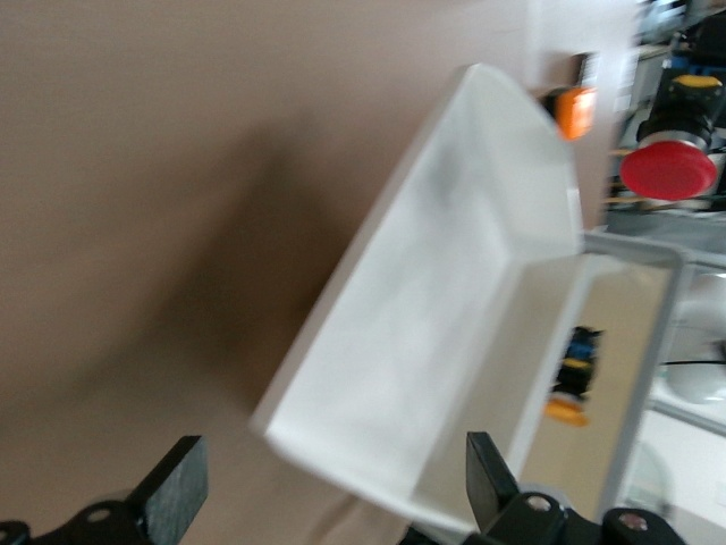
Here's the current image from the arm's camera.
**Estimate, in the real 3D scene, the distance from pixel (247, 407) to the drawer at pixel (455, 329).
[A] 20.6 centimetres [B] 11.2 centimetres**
[A]

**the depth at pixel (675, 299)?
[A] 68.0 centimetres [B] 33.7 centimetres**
[B]

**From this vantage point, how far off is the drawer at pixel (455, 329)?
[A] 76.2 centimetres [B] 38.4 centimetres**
[B]

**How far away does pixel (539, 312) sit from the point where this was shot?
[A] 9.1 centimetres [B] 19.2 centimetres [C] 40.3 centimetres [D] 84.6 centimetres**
[C]

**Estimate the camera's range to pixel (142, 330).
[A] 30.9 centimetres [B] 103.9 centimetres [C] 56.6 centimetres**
[A]

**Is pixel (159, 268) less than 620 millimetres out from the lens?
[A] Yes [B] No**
[A]

